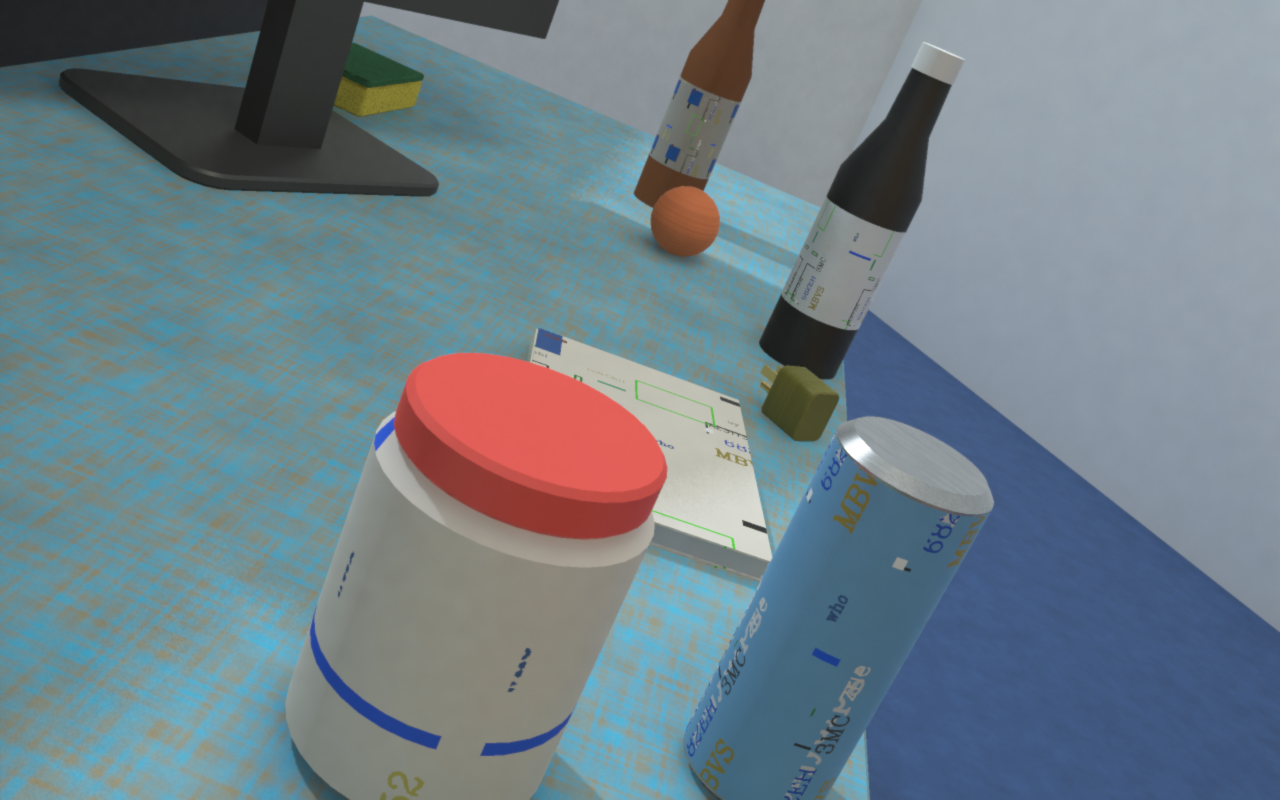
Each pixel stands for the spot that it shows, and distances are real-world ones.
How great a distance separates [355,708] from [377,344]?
1.056 ft

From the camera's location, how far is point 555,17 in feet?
12.980

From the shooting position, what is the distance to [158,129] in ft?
2.500

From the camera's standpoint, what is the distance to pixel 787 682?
15.18 inches

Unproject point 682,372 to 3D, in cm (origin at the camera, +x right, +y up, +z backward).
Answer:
(2.7, 1.7, -76.4)

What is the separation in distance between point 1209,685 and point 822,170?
102.71 inches

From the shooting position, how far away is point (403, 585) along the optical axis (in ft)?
1.038

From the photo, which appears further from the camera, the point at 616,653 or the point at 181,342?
the point at 181,342

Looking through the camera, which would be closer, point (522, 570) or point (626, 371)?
point (522, 570)

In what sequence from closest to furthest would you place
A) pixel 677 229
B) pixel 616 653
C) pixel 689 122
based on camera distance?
1. pixel 616 653
2. pixel 677 229
3. pixel 689 122

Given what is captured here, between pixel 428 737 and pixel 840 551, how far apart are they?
0.435ft

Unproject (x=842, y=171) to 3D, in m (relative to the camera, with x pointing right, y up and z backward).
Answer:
(0.136, 0.153, -0.820)

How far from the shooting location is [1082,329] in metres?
3.823

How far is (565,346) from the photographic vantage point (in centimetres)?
69.2

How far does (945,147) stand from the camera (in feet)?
14.385

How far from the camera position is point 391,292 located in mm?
698

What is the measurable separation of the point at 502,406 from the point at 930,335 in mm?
4155
